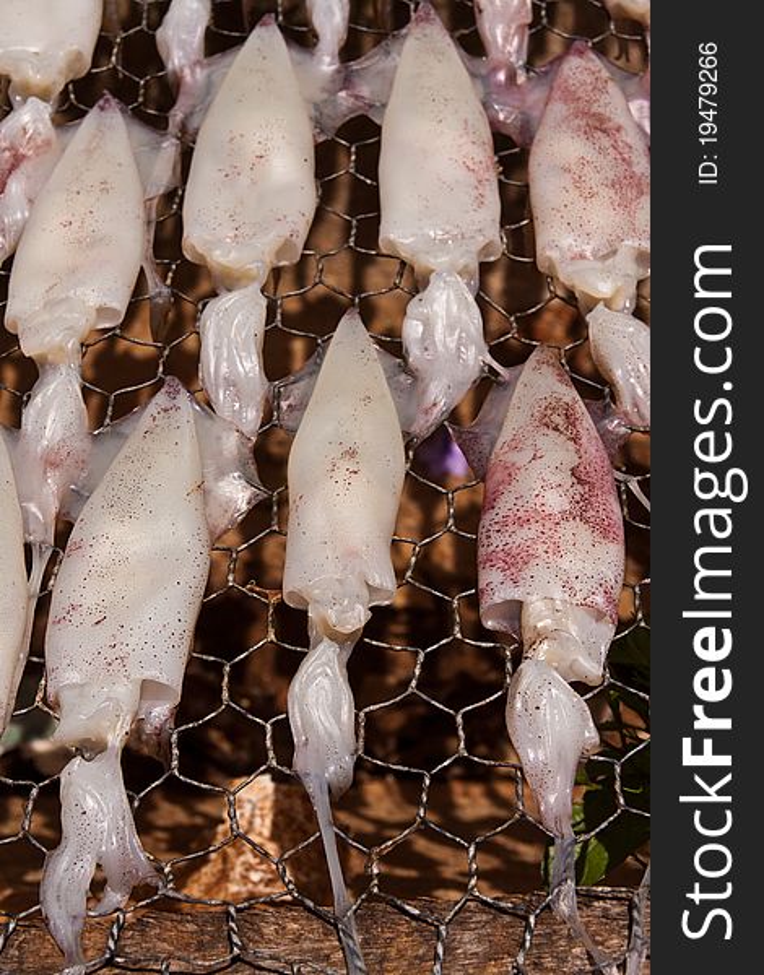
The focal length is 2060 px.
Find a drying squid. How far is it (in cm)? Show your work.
Location: (338, 564)
Edge pixels: (348, 964), (353, 311)
Apparent size = √((353 - 348)² + (964 - 311)²) = 653 px
Physical size ≈ 24.0 cm
Depth = focal length × physical size / apparent size = 2060 × 24.0 / 653 = 75.7 cm
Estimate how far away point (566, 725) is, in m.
0.708
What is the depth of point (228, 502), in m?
0.794
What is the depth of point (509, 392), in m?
0.826
